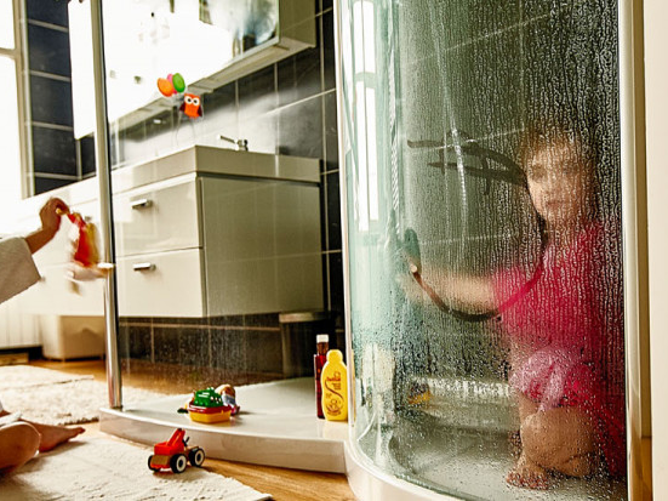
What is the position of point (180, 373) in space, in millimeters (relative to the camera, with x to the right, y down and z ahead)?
(-363, 293, 1932)

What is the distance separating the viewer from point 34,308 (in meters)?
2.99

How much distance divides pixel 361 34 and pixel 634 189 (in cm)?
53

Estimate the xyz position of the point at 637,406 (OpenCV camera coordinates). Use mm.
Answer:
(284, 146, 714)

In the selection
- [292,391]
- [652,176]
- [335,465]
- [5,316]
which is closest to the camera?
[652,176]

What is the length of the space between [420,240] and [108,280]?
1.01 meters

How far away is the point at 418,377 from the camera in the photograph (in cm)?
101

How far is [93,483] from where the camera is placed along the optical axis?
1.36 metres

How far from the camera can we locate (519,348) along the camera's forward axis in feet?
2.91

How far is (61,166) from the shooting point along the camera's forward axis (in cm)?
412

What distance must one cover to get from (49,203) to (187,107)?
631mm

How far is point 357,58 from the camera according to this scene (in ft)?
3.70

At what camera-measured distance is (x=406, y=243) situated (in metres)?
1.02

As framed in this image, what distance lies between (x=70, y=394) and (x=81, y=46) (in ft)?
3.54

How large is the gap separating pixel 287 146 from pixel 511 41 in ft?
4.00

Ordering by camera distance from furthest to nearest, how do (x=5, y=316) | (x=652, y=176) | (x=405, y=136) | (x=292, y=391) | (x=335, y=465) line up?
(x=5, y=316)
(x=292, y=391)
(x=335, y=465)
(x=405, y=136)
(x=652, y=176)

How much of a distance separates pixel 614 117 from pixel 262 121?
4.53 ft

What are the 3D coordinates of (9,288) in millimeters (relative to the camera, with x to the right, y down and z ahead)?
(-557, 65, 1422)

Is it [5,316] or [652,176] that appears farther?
[5,316]

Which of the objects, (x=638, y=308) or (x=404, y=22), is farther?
(x=404, y=22)

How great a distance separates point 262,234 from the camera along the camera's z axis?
1.93 m

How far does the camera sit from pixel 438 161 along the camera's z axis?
96 cm

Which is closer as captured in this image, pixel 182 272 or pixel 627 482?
pixel 627 482
